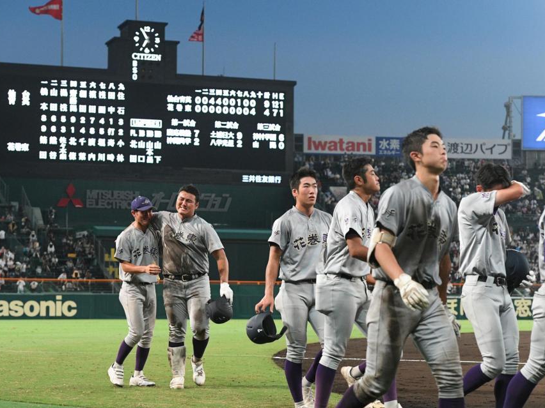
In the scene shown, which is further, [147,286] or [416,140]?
[147,286]

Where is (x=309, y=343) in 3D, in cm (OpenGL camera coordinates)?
(78, -291, -1955)

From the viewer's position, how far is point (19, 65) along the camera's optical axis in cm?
3679

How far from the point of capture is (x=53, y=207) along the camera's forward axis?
4142cm

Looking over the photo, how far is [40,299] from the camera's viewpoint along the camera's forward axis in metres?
28.9

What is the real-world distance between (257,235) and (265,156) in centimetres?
375

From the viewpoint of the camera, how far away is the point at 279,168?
40.2 metres

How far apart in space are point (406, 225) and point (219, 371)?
7.63 meters

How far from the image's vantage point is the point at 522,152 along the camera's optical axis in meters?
55.4

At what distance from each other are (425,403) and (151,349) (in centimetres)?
787

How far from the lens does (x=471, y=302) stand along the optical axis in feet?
25.9

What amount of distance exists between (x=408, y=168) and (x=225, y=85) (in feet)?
47.7

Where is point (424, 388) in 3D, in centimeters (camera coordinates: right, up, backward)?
(183, -223, -1133)

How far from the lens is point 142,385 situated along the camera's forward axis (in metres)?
11.0

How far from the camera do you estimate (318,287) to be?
28.1 ft

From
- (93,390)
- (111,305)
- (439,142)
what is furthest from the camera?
(111,305)

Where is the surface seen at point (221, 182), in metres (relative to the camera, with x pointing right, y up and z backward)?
(-2.12, 0.88, -39.21)

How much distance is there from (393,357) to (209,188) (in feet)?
122

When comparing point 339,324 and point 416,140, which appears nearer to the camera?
point 416,140

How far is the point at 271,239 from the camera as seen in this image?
9375 millimetres

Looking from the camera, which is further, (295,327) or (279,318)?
(279,318)

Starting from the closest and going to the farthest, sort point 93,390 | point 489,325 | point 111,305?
point 489,325, point 93,390, point 111,305

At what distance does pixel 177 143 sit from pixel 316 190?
28893mm
